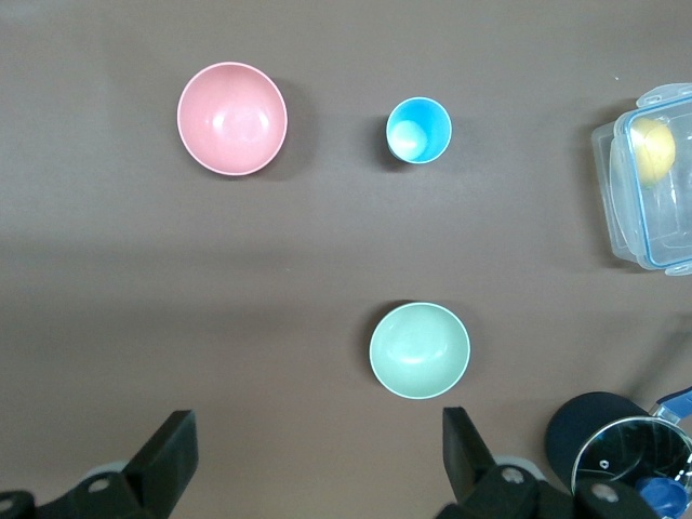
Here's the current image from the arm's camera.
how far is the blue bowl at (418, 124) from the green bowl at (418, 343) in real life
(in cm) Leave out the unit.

30.5

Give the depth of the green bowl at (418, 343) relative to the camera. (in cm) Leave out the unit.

60.8

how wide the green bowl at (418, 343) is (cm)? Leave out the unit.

13.9

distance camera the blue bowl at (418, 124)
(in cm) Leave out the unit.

55.6

